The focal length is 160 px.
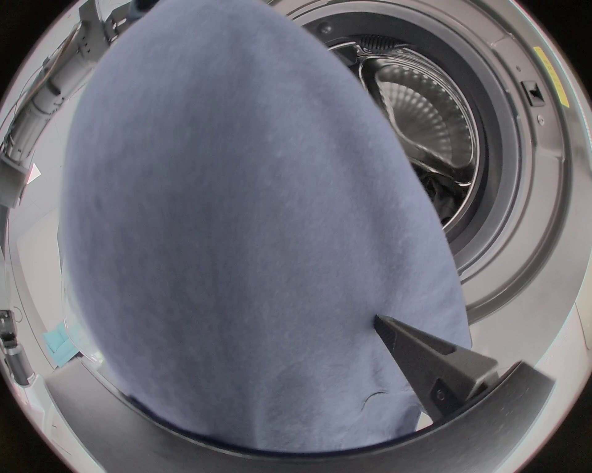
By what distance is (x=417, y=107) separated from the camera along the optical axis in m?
0.239

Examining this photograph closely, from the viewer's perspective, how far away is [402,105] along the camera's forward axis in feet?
0.836

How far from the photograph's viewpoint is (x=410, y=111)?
252mm

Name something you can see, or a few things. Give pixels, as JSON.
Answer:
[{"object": "cloth", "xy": [247, 247]}]

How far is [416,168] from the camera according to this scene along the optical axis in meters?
0.296

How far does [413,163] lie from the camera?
0.968ft
